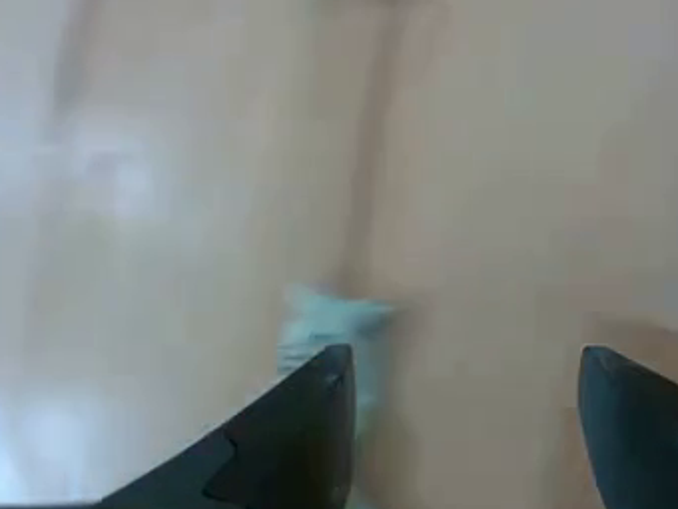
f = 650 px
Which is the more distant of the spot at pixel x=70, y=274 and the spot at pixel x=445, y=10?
spot at pixel x=70, y=274
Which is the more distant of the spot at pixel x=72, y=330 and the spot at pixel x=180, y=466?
spot at pixel x=72, y=330
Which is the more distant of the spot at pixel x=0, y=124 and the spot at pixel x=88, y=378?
spot at pixel x=0, y=124
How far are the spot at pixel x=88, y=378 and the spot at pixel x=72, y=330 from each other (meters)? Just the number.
0.016
